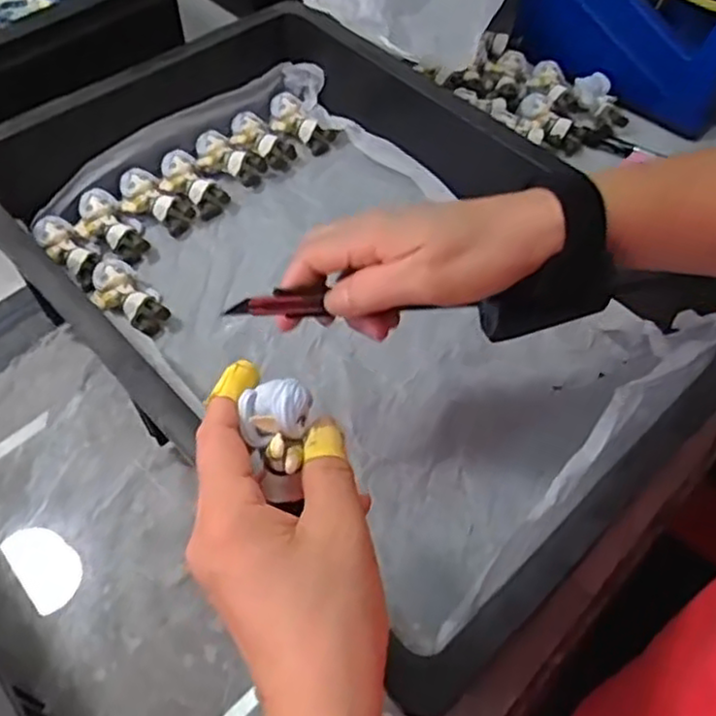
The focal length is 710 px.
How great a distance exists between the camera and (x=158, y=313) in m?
0.492

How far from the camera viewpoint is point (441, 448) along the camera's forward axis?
446 millimetres

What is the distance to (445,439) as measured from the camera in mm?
450

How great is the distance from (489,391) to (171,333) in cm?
22.5

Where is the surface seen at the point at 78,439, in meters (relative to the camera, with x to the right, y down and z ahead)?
(-0.180, 0.052, 0.454)

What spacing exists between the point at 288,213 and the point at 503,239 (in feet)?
0.933

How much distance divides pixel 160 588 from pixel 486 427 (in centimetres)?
21.9

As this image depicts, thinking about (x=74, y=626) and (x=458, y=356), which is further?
(x=458, y=356)

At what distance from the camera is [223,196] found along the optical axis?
0.560 m

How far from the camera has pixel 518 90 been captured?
63.3 centimetres

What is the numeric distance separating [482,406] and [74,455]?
0.261m

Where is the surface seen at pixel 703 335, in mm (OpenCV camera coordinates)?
(203, -13, 413)

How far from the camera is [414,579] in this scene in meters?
0.393

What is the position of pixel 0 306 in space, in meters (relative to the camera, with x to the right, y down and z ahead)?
(-0.258, -0.038, 0.511)

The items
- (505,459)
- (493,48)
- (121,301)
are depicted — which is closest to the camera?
(505,459)

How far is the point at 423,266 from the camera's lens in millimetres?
322

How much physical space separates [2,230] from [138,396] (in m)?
0.147

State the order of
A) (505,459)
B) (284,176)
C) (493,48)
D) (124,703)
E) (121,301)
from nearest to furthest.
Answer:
(124,703)
(505,459)
(121,301)
(284,176)
(493,48)

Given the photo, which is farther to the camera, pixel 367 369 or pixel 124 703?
pixel 367 369

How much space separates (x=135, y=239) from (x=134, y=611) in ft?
0.891

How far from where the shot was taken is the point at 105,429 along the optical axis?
458 millimetres

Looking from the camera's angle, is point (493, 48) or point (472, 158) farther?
point (493, 48)

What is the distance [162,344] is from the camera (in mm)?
493
